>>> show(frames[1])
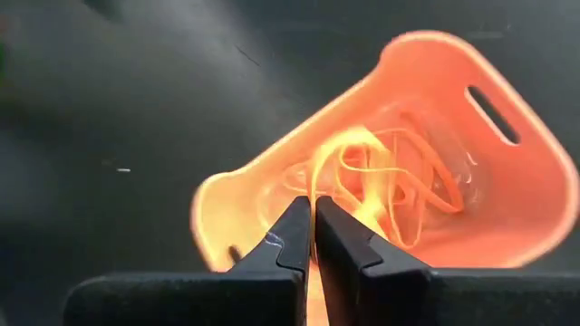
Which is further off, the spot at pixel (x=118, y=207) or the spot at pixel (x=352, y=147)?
the spot at pixel (x=118, y=207)
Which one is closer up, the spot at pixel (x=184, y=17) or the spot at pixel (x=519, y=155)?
the spot at pixel (x=519, y=155)
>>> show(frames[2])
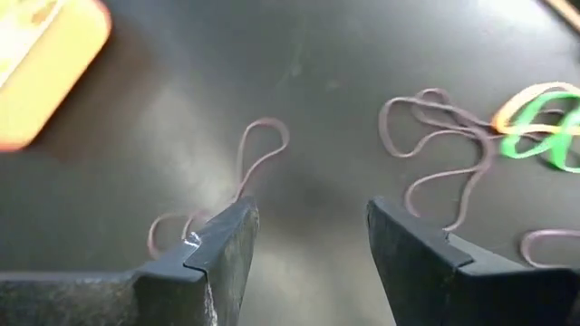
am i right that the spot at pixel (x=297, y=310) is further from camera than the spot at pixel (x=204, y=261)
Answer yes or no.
yes
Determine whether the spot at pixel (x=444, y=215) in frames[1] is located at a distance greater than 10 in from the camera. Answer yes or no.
no
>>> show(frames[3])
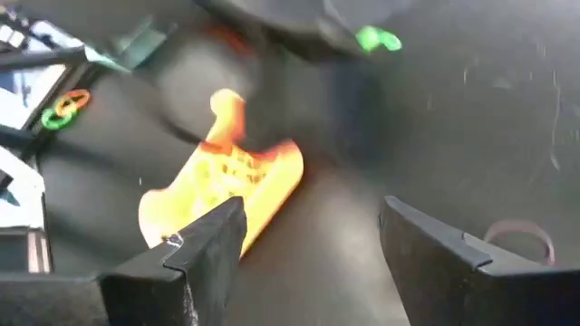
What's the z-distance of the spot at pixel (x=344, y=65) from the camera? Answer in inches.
approximately 11.1 in
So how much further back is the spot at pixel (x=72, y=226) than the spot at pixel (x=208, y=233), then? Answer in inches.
approximately 14.7 in
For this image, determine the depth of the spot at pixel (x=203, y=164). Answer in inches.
approximately 11.6 in
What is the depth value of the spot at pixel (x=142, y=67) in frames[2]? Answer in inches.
approximately 9.7 in
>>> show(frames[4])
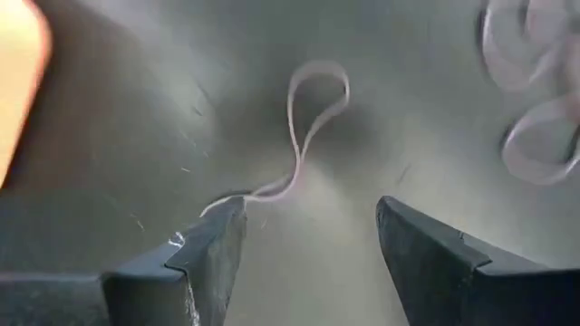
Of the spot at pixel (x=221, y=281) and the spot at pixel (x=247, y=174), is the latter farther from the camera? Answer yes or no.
yes
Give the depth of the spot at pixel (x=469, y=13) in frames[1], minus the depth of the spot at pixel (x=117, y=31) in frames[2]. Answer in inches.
-2.8 in
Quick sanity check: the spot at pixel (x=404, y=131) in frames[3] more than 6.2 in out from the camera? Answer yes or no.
yes
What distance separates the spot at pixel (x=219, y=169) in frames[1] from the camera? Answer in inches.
approximately 8.7 in
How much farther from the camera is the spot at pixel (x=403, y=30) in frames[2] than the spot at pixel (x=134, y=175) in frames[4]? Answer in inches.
1.6 in
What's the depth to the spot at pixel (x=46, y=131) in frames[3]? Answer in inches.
approximately 22.1 in
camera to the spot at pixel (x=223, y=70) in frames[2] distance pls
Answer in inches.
approximately 9.6 in
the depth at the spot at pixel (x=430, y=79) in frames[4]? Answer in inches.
approximately 7.1 in
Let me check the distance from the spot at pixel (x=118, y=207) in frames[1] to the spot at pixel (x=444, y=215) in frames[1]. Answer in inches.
approximately 9.6 in
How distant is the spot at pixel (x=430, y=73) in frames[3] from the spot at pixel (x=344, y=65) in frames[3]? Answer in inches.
approximately 3.1 in
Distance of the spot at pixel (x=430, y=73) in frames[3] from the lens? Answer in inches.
approximately 9.4 in
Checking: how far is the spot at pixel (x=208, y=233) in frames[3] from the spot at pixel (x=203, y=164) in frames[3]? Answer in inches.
approximately 9.1 in
